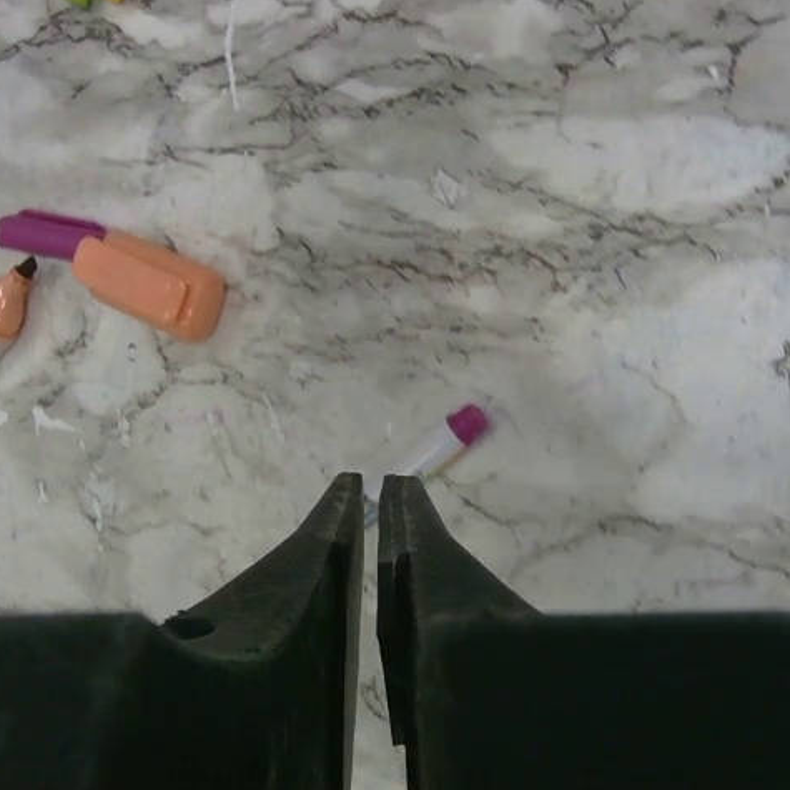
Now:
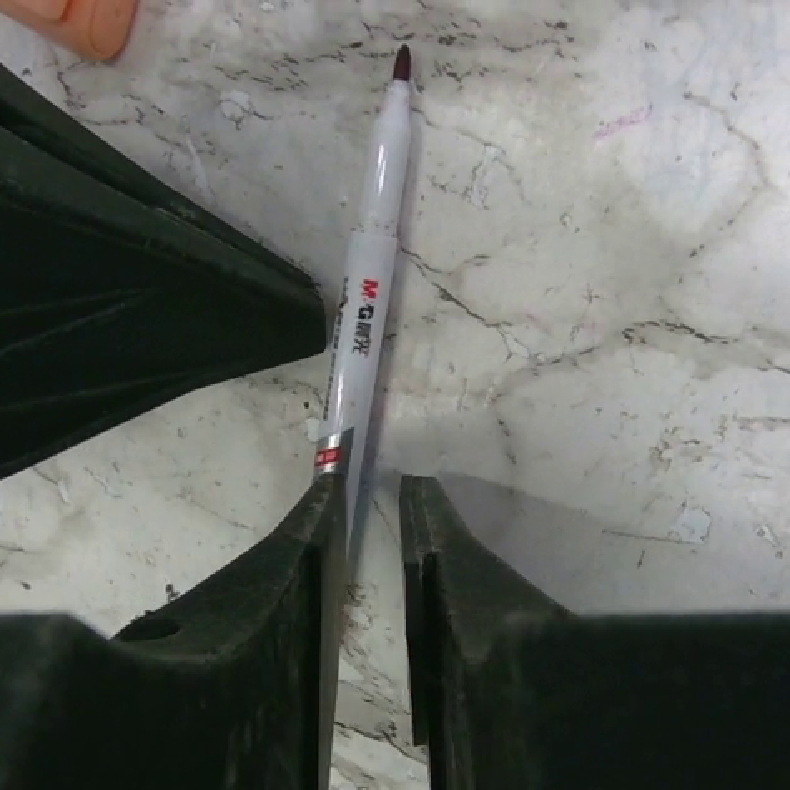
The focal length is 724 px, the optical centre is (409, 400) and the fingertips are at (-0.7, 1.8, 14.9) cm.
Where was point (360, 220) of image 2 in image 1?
[403, 456]
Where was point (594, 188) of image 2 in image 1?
[568, 427]
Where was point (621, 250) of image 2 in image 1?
[591, 468]
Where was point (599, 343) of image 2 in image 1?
[583, 533]
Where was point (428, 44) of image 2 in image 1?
[443, 332]
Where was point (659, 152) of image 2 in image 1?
[610, 402]
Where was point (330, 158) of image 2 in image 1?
[374, 408]
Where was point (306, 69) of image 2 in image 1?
[353, 346]
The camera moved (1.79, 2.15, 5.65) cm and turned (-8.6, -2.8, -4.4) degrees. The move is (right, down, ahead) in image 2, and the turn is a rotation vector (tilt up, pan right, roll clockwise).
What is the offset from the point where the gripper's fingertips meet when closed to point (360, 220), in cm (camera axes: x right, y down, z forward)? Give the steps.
Match in image 1: (403, 456)
Lens distortion: small
Corrected for the turn = (403, 456) rotated by (8.6, 2.8, 4.4) degrees = (438, 348)
Parallax in y = 348 - 220 = 128 px
Pixels from centre = 348 - 400 = -52 px
Depth = (focal length * move down - pixels from centre * move ahead) / parallax = (724 * 2.15 - (-52) * 5.65) / 128 = (1556.6 - (-293.8)) / 128 = 1850.4 / 128 = 14.5 cm
Right of the camera = (x - centre x) * depth / focal length = (360 - 409) * 14.5 / 724 = -1.0 cm
Down from the camera = (y - centre y) * depth / focal length = (220 - 400) * 14.5 / 724 = -3.6 cm
From the fingertips = (right, down, depth) - fingertips = (-1.0, -3.6, 14.5) - (-0.7, 1.8, 14.9) = (-0.3, -5.4, -0.4) cm
Between the fingers? no
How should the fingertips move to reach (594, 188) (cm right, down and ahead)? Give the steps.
Match in image 1: (568, 427)
Lens distortion: small
Corrected for the turn = (568, 427) rotated by (8.6, 2.8, 4.4) degrees = (608, 331)
Parallax in y = 331 - 188 = 143 px
Pixels from centre = 331 - 400 = -69 px
Depth = (focal length * move down - pixels from centre * move ahead) / parallax = (724 * 2.15 - (-69) * 5.65) / 143 = (1556.6 - (-389.85)) / 143 = 1946.45 / 143 = 13.6 cm
Right of the camera = (x - centre x) * depth / focal length = (594 - 409) * 13.6 / 724 = 3.5 cm
Down from the camera = (y - centre y) * depth / focal length = (188 - 400) * 13.6 / 724 = -4.0 cm
From the fingertips = (right, down, depth) - fingertips = (3.5, -4.0, 13.6) - (-0.7, 1.8, 14.9) = (4.2, -5.8, -1.3) cm
Between the fingers? no
